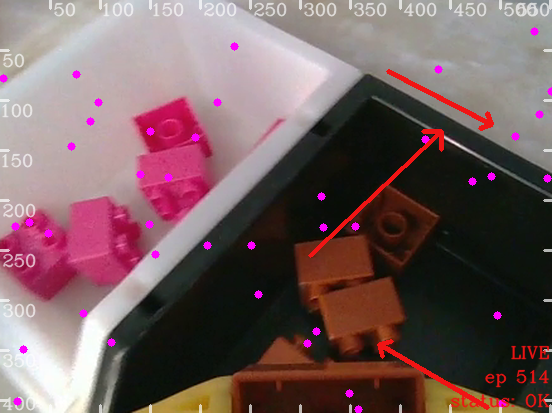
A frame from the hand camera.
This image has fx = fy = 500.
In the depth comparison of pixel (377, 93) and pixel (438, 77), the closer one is pixel (377, 93).
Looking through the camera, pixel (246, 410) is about 7.5 cm away.
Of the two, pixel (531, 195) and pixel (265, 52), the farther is pixel (265, 52).
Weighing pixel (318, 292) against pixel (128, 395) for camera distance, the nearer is pixel (128, 395).
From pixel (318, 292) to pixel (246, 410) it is 13.4 cm.
